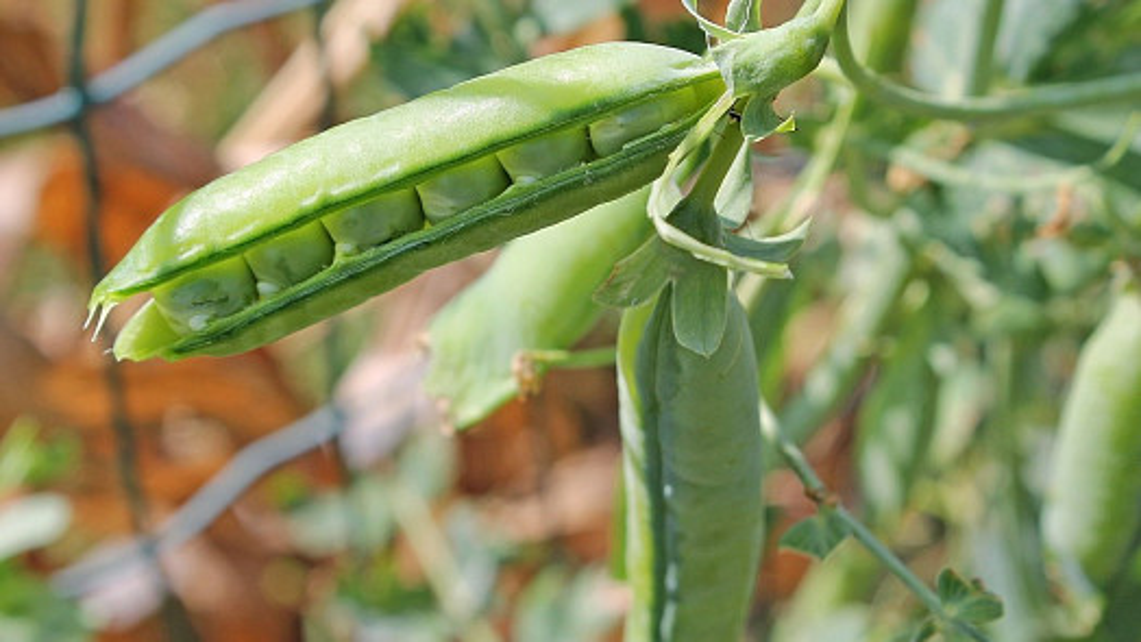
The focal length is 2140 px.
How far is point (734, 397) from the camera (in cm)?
24.7
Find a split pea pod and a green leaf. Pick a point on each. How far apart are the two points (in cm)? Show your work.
Split pea pod: pixel (414, 192), depth ~ 22.9 cm
Green leaf: pixel (700, 305), depth ~ 22.9 cm
Offset across the image ~ 3.3 cm
Depth offset = 22.9 - 22.9 = 0.0 cm
Straight-line distance = sqrt(offset across the image**2 + depth offset**2) = sqrt(3.3**2 + 0.0**2) = 3.3 cm
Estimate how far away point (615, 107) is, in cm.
22.5
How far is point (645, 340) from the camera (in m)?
0.24
